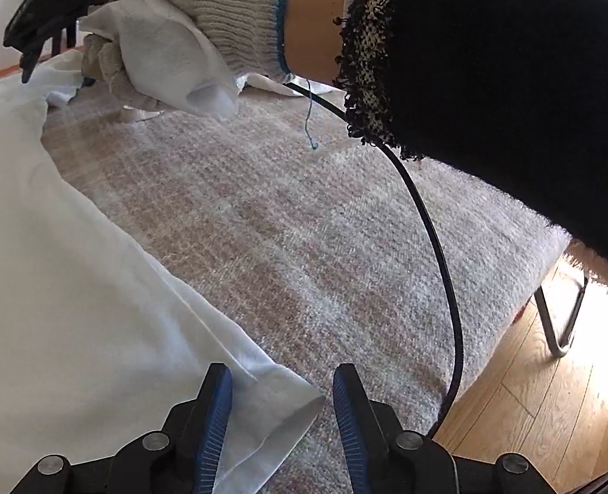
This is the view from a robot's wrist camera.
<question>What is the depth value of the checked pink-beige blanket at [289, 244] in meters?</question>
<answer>0.17m</answer>
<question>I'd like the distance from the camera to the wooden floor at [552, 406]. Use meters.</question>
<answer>0.57m</answer>
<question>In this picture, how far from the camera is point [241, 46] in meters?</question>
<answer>0.16m</answer>
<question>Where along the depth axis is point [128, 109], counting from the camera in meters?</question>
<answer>0.24m</answer>
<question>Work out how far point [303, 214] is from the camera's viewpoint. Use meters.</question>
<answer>0.19m</answer>
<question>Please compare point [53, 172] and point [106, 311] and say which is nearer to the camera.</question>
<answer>point [106, 311]</answer>
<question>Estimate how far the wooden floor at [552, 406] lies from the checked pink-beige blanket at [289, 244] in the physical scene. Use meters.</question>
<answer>0.74m</answer>
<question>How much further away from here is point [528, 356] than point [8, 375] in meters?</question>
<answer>0.55m</answer>
